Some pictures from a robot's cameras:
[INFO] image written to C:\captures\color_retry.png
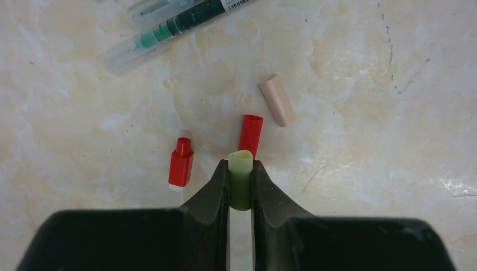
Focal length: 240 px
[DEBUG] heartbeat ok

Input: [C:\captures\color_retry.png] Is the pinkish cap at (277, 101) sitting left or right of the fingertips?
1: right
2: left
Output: 1
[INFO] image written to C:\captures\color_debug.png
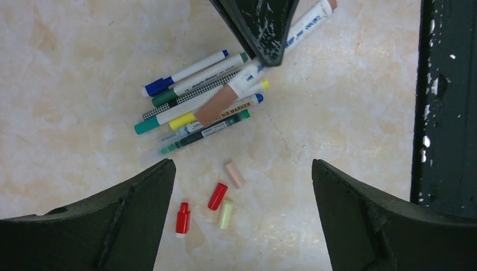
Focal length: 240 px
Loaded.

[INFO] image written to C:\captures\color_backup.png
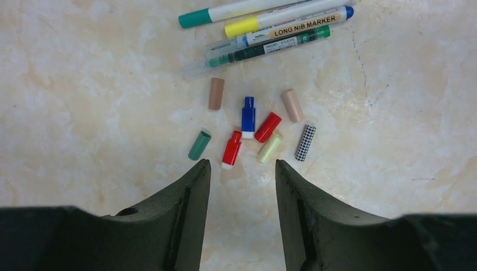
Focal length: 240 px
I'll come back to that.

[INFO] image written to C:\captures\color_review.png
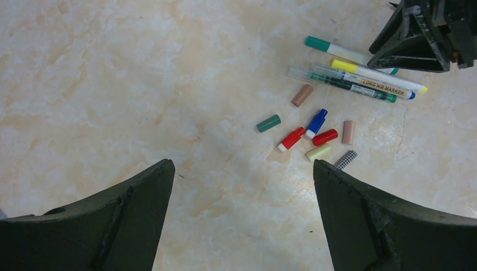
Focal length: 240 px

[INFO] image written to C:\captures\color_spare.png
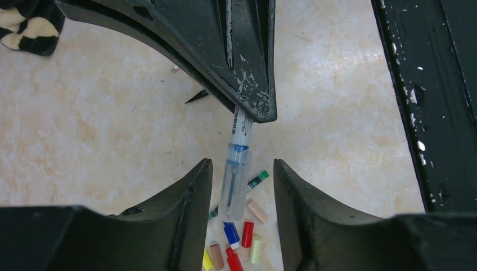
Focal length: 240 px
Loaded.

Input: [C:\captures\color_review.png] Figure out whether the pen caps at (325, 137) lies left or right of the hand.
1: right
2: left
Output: 1
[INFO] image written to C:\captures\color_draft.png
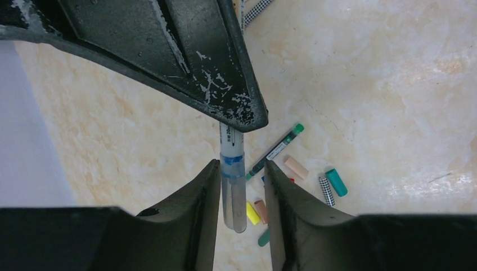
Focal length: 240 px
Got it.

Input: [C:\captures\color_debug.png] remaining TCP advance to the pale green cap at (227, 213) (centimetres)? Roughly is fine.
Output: 3 cm
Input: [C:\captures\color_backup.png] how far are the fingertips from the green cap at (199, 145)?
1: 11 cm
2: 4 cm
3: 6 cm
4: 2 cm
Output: 1
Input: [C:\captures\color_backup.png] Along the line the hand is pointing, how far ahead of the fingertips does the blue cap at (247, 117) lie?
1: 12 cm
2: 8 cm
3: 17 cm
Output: 2
